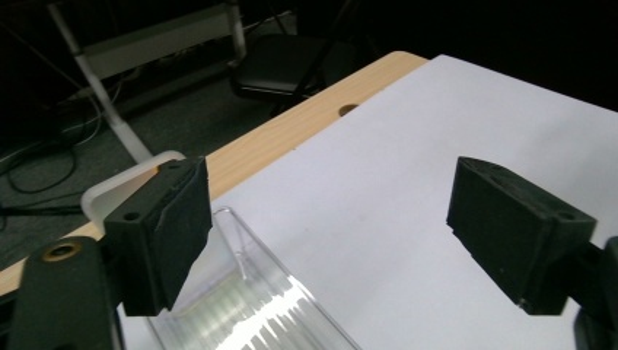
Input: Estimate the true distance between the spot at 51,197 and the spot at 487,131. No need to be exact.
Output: 150 cm
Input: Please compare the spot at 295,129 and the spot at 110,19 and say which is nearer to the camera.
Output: The spot at 295,129
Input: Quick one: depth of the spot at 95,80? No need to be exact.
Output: 133 cm
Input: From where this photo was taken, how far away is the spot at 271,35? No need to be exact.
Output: 121 cm
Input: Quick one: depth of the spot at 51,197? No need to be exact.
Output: 123 cm
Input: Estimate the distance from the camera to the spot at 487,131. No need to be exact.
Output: 46 cm
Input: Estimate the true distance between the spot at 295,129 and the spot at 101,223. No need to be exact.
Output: 34 cm
